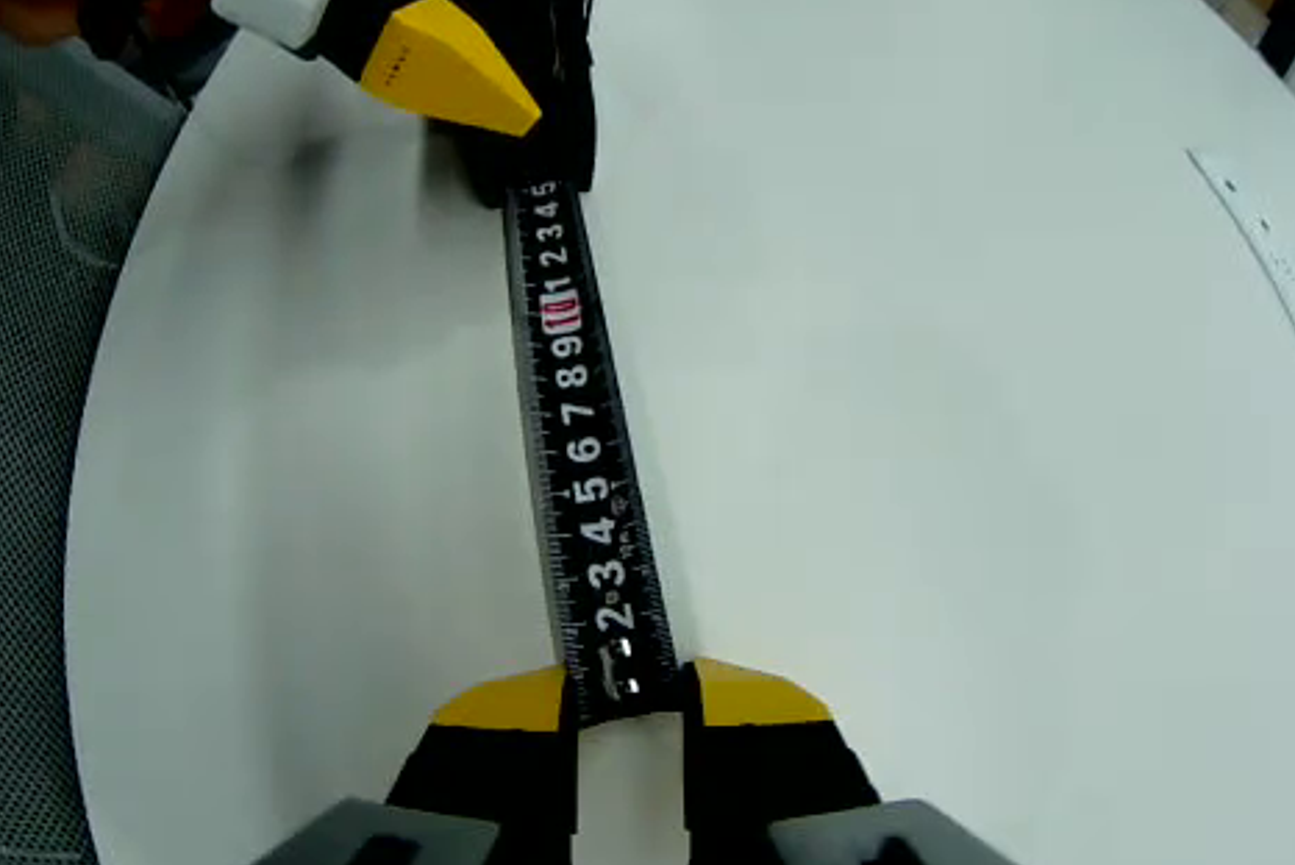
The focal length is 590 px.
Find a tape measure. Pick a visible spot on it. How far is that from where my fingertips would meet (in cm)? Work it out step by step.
Where the fingertips would meet: pixel (653, 659), depth: about 12.5 cm
Tape measure: pixel (612, 627), depth: about 11.4 cm
Ahead = object depth - fingertip depth = 11.4 - 12.5 = -1.1 cm
Right of the fingertips: about -0.9 cm
Down from the fingertips: about -1.3 cm
Total distance = sqrt(ahead^2 + right^2 + down^2) = sqrt((-1.1)^2 + (-0.9)^2 + (-1.3)^2) = 1.9 cm
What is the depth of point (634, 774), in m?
0.114
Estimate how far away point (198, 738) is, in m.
0.114
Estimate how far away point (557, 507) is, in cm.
12.7
